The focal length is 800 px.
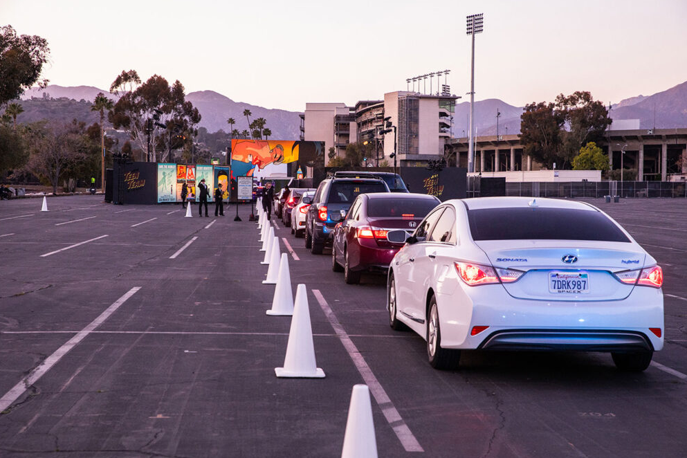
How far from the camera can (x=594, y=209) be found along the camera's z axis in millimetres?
8199

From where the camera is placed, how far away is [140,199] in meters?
63.1

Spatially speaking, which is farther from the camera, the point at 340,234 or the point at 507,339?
the point at 340,234

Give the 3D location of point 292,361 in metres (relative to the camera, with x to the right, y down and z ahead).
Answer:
(-0.46, 1.21, 7.35)

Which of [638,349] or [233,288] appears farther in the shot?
[233,288]

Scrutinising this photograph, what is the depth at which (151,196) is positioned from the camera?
63.6 metres

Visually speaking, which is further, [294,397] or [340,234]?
[340,234]

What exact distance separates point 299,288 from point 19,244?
16935 millimetres

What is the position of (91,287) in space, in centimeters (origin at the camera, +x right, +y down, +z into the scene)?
(-425, 99, 1354)

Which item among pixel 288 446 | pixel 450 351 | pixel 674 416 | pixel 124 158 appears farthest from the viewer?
pixel 124 158

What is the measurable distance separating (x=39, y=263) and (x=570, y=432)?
14385mm

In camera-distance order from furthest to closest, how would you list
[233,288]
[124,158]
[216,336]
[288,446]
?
[124,158] → [233,288] → [216,336] → [288,446]

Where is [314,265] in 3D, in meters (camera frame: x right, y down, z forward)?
(-0.66, 0.82, 18.10)

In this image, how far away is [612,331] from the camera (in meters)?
6.89

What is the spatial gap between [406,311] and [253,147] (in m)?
71.1

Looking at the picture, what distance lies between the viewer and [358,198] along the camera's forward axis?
1533cm

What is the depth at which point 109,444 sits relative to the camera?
5252mm

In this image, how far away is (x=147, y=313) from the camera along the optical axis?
35.8ft

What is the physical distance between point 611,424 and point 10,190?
73.9 metres

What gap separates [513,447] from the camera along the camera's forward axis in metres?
5.35

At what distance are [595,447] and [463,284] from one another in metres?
2.10

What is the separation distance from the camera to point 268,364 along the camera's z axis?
25.6ft

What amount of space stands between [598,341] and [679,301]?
690cm
